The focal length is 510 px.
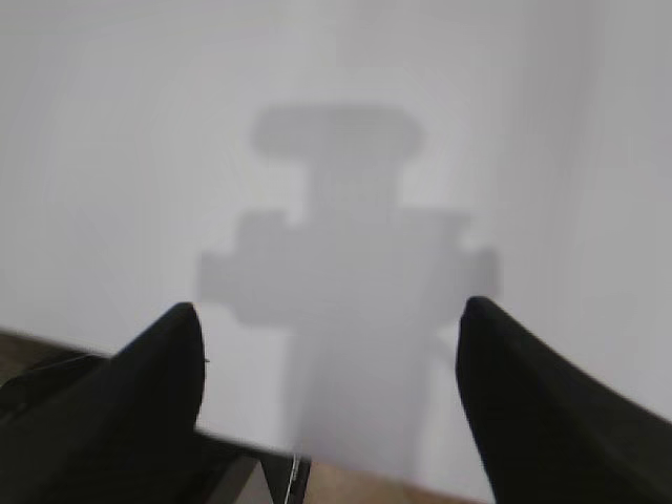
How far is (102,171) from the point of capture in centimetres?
23.6

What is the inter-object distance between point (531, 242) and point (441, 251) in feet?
0.13

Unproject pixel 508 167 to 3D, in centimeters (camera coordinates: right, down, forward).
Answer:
(7.6, -2.9, 23.0)

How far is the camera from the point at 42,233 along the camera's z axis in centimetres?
23.3

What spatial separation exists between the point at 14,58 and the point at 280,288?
0.17m

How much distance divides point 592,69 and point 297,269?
16.0cm

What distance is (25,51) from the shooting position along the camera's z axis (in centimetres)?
24.5

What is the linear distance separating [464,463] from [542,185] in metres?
0.12

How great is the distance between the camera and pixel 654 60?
234 millimetres

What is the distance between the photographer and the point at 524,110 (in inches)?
9.18

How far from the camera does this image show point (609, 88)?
23.3 cm

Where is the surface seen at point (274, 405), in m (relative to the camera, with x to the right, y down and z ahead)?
(-0.027, 0.073, 0.220)

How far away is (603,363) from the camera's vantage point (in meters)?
0.22

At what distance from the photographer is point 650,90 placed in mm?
232

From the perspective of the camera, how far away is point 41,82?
242 mm

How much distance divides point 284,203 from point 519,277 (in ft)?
0.35

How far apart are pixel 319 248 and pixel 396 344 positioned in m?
0.05

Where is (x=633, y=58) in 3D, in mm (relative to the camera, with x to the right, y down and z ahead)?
(133, -79, 234)
